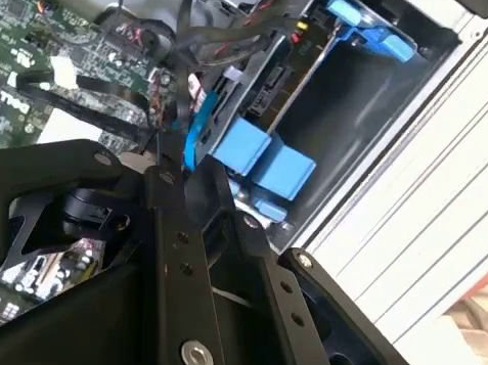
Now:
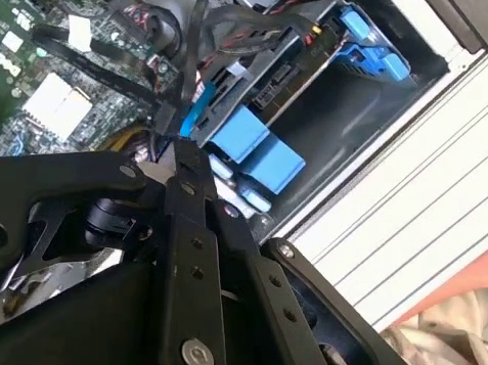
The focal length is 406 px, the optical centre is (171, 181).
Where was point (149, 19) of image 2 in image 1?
[144, 34]
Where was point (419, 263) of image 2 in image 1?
[479, 233]
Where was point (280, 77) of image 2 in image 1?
[274, 80]
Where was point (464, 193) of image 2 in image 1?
out of view
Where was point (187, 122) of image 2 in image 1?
[191, 136]
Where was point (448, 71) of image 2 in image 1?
[460, 42]
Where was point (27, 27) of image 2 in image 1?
[27, 64]
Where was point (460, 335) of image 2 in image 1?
out of view
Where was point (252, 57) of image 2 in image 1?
[246, 60]
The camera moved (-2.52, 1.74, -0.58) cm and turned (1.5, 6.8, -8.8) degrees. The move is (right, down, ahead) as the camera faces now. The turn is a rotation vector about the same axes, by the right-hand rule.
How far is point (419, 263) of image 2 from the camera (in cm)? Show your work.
In image 1: (479, 233)
Lens distortion: too large to triangulate
Depth by eye ≈ 44.9 cm
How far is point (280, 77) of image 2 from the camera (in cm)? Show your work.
In image 1: (274, 80)
Lens distortion: small
Without the rotation = (274, 80) rotated by (-1.5, -6.8, 8.8) degrees = (237, 106)
Shift in x = 237 - 280 = -43 px
Pixels from centre = 237 - 171 = 66 px
Depth = (focal length × move right - pixels from centre × move ahead) / shift = (406 × (-2.52) - 66 × (-0.58)) / (-43) = (-1023.12 - (-38.28)) / (-43) = -984.84 / (-43) = 22.9 cm
